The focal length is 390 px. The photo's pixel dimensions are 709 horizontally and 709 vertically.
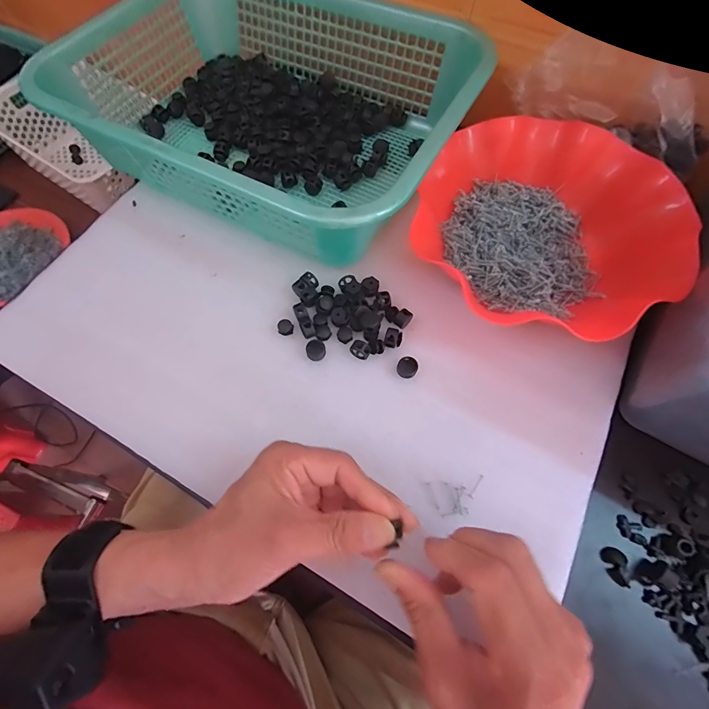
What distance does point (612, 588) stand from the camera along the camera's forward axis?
0.287 metres

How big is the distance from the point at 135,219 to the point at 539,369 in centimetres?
41.6

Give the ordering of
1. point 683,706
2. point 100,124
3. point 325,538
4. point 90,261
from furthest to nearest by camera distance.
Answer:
point 90,261, point 100,124, point 683,706, point 325,538

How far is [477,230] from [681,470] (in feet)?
0.837

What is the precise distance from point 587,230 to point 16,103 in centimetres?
95.7

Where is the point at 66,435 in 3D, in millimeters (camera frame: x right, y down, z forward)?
(-772, 215, 998)

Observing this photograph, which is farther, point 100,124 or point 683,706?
point 100,124

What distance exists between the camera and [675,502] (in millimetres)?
309

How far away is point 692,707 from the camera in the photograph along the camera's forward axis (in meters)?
0.258

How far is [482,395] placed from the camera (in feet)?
1.077

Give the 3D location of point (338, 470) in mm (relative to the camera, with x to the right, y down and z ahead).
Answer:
(-11, 70, 236)

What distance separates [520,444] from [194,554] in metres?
0.245

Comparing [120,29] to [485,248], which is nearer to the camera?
[485,248]

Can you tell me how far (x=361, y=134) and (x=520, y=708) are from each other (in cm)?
48.4

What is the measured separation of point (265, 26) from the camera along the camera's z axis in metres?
0.466

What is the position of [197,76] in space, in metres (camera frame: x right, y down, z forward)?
(-0.205, -0.361, 0.481)

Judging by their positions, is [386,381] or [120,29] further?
[120,29]

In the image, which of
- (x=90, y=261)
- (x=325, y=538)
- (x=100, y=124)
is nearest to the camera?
(x=325, y=538)

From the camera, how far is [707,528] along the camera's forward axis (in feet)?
0.999

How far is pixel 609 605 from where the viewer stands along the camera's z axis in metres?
0.281

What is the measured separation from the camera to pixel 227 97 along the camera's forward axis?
45.4cm

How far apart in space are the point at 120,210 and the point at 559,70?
1.485 feet

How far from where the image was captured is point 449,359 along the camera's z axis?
0.342 m
